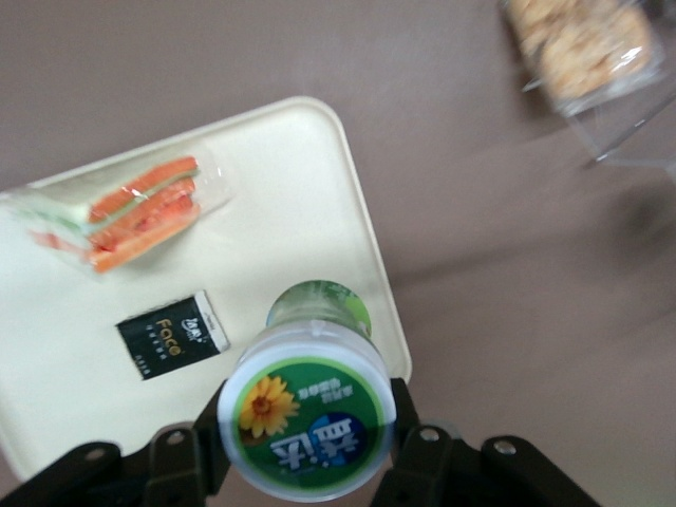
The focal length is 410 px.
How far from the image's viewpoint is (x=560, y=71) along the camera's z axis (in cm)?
27.3

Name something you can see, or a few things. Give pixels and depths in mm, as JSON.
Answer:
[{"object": "green gum", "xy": [306, 413], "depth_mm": 121}]

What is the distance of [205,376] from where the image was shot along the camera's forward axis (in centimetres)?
37.4

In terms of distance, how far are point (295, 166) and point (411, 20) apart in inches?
5.73

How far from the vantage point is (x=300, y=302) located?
0.167 meters

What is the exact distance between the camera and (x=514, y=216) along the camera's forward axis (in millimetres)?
344

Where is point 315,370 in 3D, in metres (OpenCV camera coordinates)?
(-0.008, 0.034, 0.119)

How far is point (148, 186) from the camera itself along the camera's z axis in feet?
0.938

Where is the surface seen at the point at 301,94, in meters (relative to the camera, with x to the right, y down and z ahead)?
(-0.033, -0.129, 0.328)

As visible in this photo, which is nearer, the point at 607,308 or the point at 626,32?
the point at 626,32

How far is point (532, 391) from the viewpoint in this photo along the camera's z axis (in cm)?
37.5

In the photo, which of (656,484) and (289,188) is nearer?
(289,188)

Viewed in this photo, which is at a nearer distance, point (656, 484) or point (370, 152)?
point (370, 152)

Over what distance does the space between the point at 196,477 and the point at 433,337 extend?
11.78 inches

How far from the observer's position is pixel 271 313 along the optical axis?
18.9cm

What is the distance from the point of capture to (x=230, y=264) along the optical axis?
13.93 inches

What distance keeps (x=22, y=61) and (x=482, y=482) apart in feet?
1.398

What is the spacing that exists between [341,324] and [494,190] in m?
0.253
